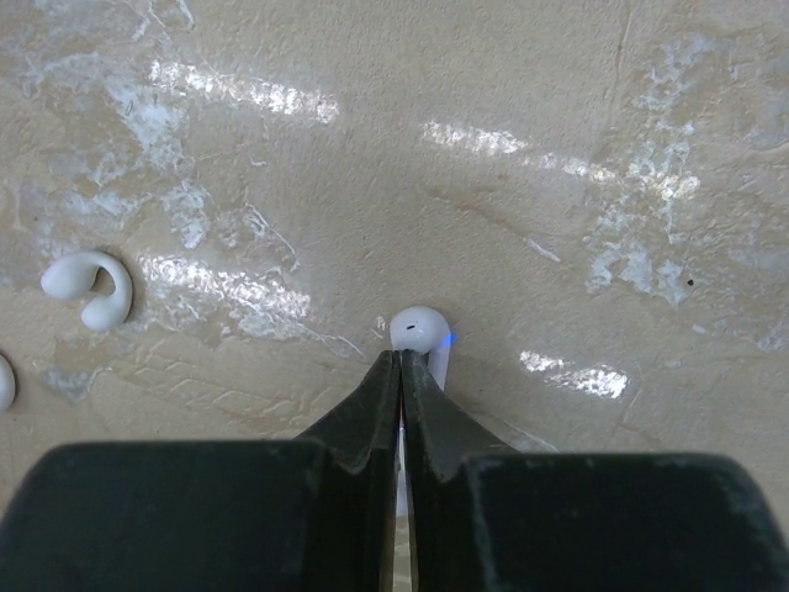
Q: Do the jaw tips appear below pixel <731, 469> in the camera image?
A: No.
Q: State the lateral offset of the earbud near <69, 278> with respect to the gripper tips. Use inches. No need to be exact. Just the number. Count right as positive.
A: -4
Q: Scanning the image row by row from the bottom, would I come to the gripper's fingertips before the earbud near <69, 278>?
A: Yes.
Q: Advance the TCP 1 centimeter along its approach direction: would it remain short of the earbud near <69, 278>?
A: Yes.
